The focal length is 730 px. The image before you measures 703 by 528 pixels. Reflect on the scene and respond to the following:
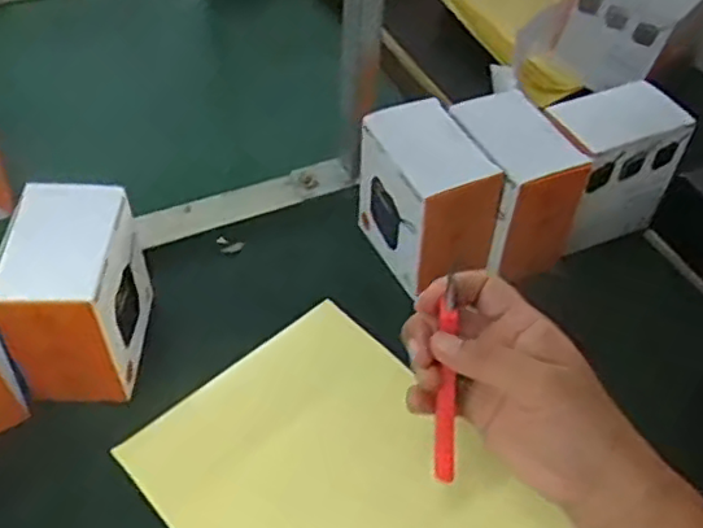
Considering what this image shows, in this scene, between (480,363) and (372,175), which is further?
(372,175)

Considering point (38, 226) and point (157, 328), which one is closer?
point (38, 226)

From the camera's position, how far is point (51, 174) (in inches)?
44.18

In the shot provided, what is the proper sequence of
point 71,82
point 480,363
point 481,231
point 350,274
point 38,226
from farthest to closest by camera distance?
point 71,82 → point 350,274 → point 481,231 → point 38,226 → point 480,363

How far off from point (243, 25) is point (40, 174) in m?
0.396

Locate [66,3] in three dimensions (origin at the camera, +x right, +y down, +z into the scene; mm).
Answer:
(-355, -325, 917)

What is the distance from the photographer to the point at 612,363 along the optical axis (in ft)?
2.076

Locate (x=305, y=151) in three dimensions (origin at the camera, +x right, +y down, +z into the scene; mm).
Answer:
(-71, -174, 1128)

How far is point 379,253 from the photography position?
0.596 m

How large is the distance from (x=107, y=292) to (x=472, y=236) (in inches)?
10.13

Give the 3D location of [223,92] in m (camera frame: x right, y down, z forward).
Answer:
(-0.185, -0.248, 1.062)

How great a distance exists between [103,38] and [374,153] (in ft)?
1.929

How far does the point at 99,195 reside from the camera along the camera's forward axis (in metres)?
0.480

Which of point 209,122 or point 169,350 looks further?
point 209,122

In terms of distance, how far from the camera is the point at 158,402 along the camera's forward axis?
0.535m

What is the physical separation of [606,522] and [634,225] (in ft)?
1.069

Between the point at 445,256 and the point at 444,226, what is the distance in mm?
30

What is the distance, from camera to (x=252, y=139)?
3.709 ft

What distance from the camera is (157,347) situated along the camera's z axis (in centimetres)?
55.3

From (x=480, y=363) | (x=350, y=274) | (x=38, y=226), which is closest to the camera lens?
(x=480, y=363)

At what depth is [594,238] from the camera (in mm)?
611

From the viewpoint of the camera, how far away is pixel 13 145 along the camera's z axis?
42.32 inches

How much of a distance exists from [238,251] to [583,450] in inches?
13.27
